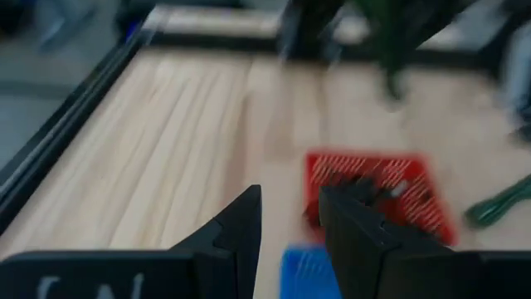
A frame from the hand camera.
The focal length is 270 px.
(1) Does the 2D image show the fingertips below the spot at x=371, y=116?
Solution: yes
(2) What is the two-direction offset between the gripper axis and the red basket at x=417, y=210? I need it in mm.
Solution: right 156mm, down 107mm
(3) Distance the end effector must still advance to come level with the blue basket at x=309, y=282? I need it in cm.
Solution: 12.7cm
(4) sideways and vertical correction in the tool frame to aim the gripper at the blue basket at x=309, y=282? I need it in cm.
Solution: right 3.4cm, down 17.5cm
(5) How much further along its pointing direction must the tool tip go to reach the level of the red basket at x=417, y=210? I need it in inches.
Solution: 6.3in
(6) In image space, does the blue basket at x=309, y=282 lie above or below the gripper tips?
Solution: below
